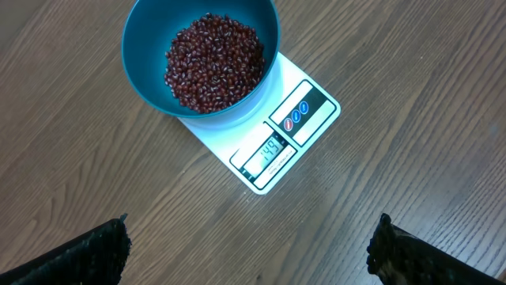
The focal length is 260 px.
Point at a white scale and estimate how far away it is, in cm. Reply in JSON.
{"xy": [258, 137], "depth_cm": 32.1}
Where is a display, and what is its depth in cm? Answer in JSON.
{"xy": [271, 149], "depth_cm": 32.1}
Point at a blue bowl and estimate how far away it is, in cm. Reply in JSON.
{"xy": [160, 17], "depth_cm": 30.3}
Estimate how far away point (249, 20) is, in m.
0.31
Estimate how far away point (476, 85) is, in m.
0.32
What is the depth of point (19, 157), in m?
0.39
